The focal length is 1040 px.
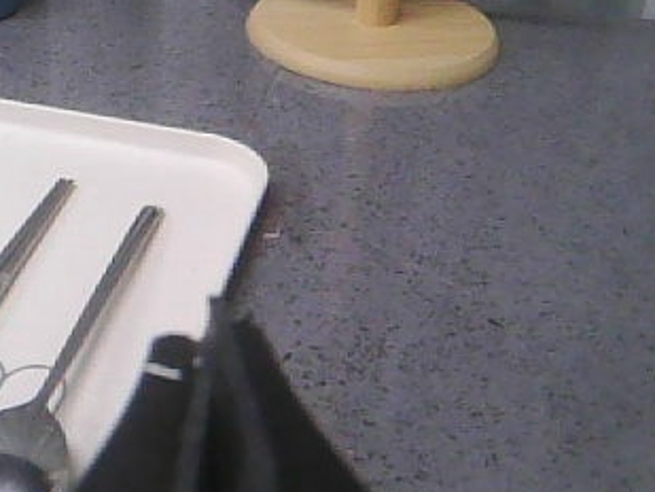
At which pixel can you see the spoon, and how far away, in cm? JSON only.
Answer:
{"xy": [41, 427], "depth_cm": 31.7}

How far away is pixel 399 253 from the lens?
43.9 centimetres

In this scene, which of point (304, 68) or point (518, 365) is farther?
point (304, 68)

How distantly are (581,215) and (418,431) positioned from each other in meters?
0.167

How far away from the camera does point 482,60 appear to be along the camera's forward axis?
59.7 centimetres

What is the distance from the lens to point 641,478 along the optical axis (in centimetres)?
35.2

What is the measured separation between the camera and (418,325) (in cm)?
40.2

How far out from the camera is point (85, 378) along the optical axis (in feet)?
1.164

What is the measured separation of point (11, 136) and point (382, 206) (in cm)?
17.6

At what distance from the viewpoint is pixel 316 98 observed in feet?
1.810

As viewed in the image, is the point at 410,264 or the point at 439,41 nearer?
the point at 410,264

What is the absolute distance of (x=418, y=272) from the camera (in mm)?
429

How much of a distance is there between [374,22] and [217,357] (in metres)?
0.534

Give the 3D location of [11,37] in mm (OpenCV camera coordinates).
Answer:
(-181, -119, 578)

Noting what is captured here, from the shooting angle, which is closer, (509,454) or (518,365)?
(509,454)

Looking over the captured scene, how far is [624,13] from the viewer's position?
0.718 m

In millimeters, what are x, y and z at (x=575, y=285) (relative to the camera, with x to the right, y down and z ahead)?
(97, 14, 434)
